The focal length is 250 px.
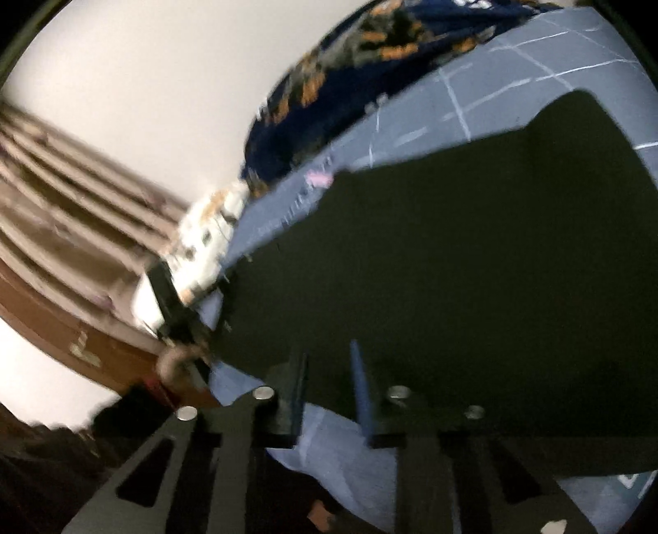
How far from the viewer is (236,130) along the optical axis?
0.677 m

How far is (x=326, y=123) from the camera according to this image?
0.401 meters

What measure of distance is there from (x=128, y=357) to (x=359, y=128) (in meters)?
1.261

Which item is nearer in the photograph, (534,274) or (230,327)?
(534,274)

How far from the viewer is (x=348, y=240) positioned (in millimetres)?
219

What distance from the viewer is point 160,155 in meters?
0.801

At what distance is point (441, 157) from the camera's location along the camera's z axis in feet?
0.579

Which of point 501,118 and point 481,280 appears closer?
point 481,280

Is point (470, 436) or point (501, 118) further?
point (501, 118)

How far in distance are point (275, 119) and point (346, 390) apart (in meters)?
0.538

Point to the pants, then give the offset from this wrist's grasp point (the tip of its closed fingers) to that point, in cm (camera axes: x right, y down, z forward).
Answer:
[473,254], offset (8.3, -5.1, -0.1)

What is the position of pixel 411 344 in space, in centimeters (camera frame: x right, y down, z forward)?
(4.9, 3.8, 13.9)

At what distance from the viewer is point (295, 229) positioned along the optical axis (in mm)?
305

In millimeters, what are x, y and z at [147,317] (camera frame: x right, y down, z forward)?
(-622, 133, 711)

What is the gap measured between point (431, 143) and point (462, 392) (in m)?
0.219

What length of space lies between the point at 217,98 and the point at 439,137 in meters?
0.697

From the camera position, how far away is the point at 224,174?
880 millimetres

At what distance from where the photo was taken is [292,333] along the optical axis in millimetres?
225
